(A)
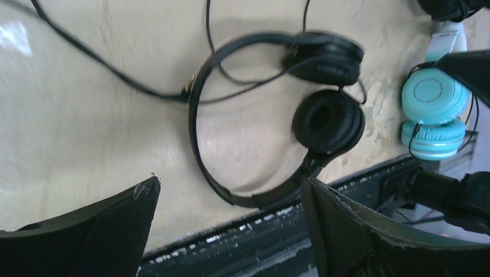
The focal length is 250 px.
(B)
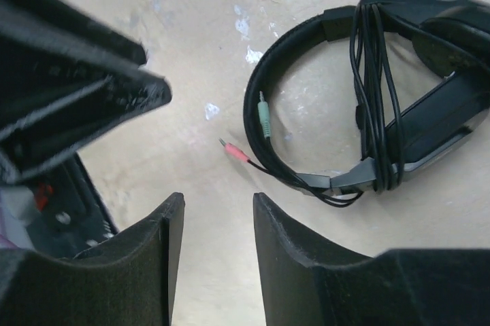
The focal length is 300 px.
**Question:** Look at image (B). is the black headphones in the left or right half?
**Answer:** Right

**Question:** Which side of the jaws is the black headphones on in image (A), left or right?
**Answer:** Right

